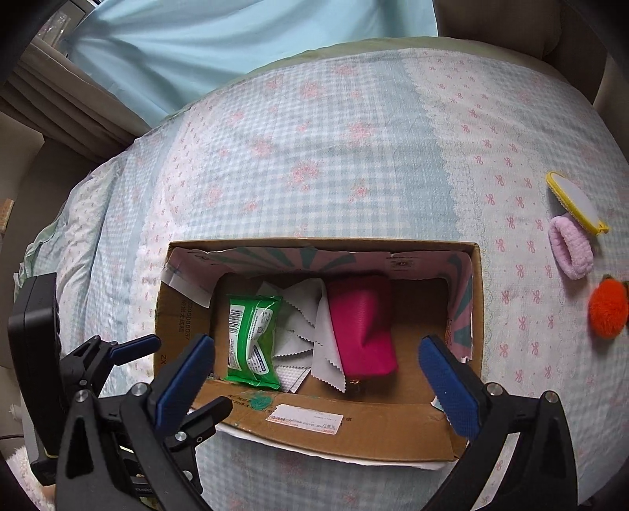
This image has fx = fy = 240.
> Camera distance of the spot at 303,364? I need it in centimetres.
26.3 cm
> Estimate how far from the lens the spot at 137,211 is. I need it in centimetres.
48.9 cm
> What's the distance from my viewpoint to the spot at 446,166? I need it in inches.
10.4 in
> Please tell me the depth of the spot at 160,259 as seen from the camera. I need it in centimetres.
40.1 cm
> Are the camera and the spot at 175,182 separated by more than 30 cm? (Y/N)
Y
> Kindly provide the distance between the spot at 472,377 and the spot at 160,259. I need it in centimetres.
49.5 cm
